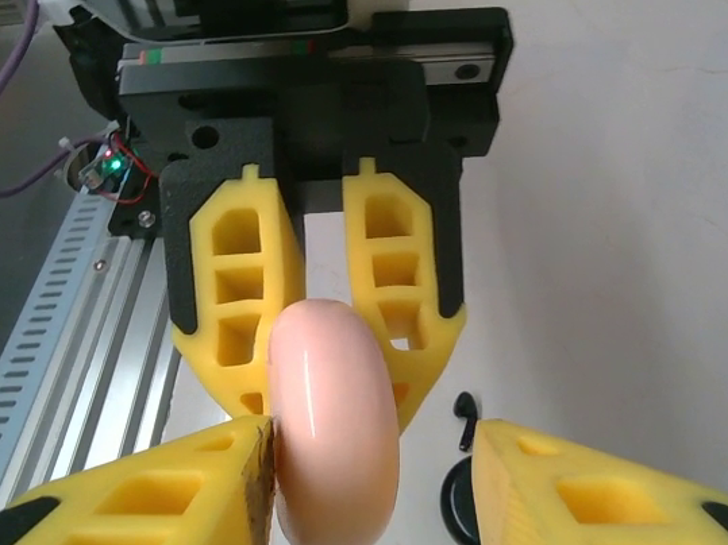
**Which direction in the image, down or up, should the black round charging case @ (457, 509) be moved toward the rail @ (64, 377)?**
up

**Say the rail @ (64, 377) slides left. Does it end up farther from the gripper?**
yes

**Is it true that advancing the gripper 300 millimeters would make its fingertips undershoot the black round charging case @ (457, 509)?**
no

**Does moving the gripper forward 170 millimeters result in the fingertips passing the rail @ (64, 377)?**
no

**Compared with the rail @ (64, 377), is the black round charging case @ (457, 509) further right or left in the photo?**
right

